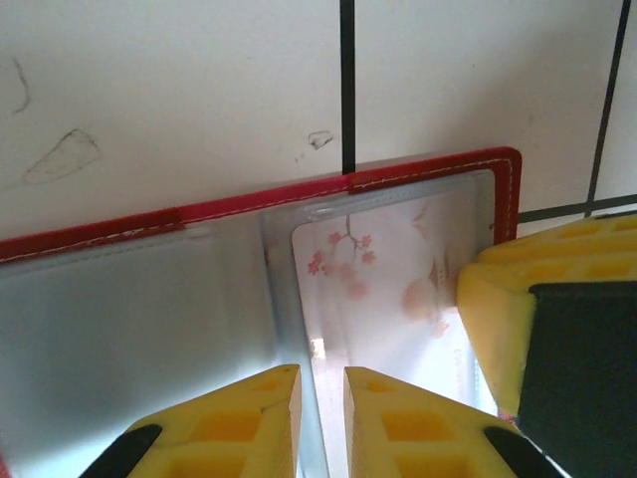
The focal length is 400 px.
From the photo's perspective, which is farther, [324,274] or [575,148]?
[575,148]

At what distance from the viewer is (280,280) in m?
0.098

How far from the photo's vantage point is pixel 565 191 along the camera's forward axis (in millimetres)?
139

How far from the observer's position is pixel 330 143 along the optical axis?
10.1cm

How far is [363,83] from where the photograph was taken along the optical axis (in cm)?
10.0

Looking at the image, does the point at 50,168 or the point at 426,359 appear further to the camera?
the point at 426,359

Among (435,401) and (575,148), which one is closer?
(435,401)

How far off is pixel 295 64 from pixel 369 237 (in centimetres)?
4.6

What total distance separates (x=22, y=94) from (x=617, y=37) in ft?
0.552

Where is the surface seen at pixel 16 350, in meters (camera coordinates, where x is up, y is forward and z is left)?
(-0.022, 0.081, 0.062)

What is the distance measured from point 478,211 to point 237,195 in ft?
0.229

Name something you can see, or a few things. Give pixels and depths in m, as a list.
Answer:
- card holder (428,167): 0.111 m
- blossom-printed credit card (378,274): 0.108 m
- tiles (200,90): 0.086 m

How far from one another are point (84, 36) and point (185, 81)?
0.065ft

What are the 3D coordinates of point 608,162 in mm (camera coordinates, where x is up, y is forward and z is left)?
(29, 143, -107)

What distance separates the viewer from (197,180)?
91mm

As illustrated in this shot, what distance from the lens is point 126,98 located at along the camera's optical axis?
8.2cm

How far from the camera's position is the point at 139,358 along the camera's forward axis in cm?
9.0

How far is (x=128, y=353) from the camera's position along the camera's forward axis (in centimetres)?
8.9
